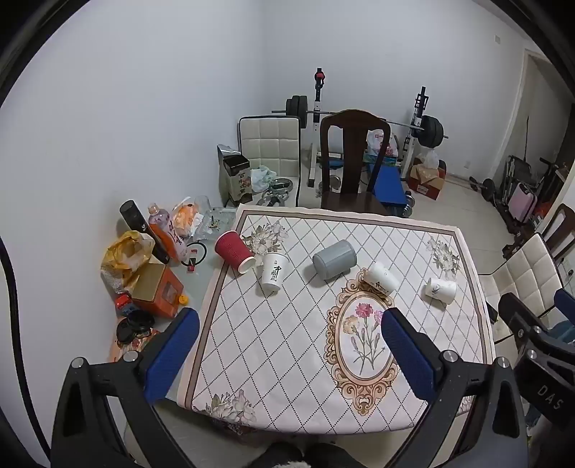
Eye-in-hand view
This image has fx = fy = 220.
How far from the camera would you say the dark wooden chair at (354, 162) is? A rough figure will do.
125 cm
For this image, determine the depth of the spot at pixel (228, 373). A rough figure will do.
47 cm
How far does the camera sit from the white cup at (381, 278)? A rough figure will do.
56 cm
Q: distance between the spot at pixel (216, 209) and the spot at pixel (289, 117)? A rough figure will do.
84 cm
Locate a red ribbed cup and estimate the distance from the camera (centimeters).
(234, 251), 62 cm
